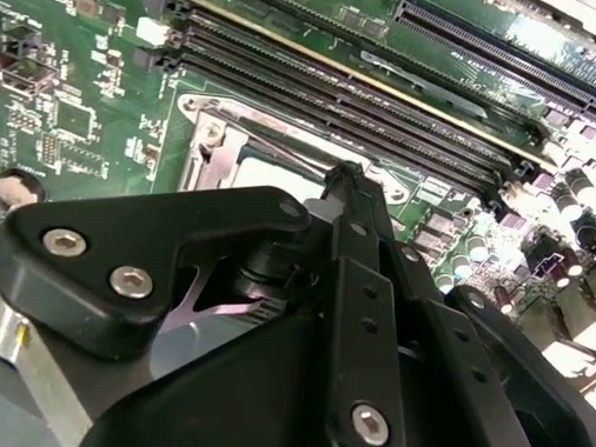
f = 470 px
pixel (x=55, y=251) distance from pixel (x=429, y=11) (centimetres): 13.3
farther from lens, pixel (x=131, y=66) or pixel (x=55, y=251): pixel (x=131, y=66)
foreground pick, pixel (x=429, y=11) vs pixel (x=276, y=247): pixel (x=276, y=247)
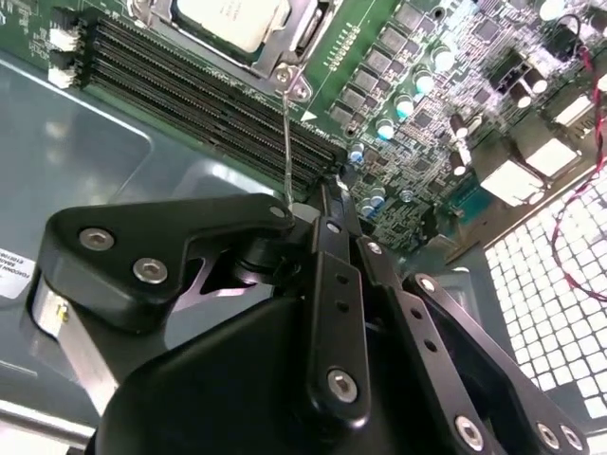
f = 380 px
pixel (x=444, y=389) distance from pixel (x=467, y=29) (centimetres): 15.0
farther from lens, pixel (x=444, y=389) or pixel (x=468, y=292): pixel (x=468, y=292)
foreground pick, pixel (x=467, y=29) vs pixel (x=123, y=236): pixel (x=123, y=236)
